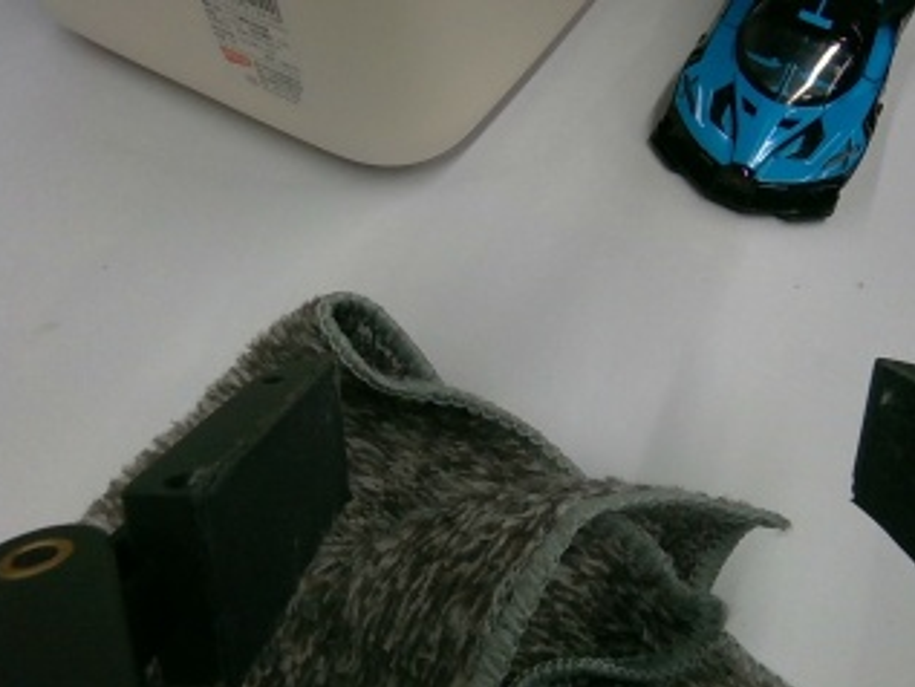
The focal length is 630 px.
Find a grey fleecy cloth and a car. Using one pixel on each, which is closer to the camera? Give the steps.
Grey fleecy cloth: at (509, 572), depth ≈ 10.3 cm
Car: at (772, 108), depth ≈ 20.6 cm
Comparison: 10.3 < 20.6
Closer to the camera: grey fleecy cloth
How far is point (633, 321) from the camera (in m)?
0.187
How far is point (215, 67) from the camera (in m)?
0.179
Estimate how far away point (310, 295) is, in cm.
18.0
